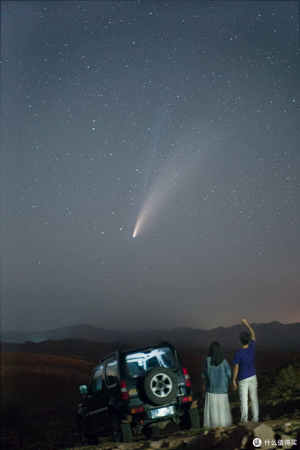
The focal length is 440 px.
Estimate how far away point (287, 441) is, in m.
5.551
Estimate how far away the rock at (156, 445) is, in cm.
700.0
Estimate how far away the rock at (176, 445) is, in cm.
664.1
